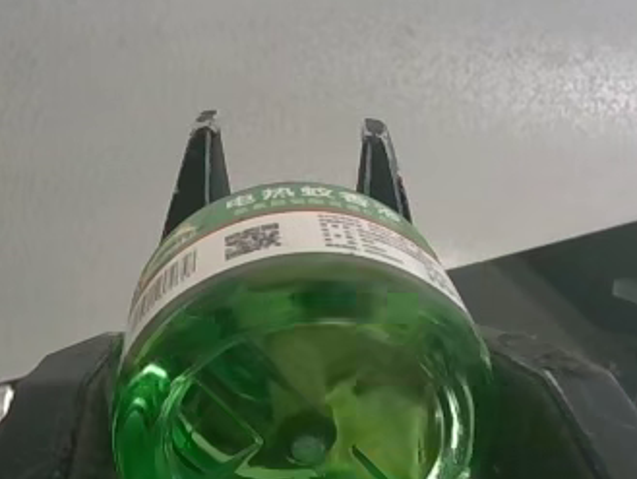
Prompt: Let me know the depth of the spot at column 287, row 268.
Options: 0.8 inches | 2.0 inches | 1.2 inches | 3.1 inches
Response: 3.1 inches

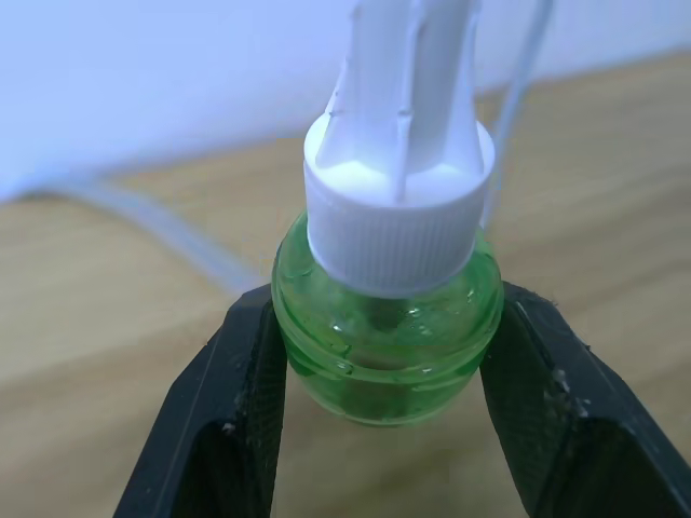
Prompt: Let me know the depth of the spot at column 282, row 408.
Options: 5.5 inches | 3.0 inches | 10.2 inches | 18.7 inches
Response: 3.0 inches

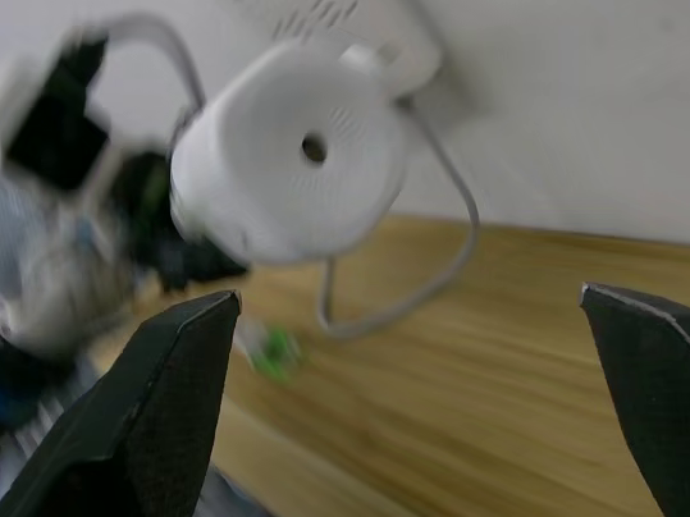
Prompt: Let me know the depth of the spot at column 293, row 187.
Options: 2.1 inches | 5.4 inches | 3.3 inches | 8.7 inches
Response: 5.4 inches

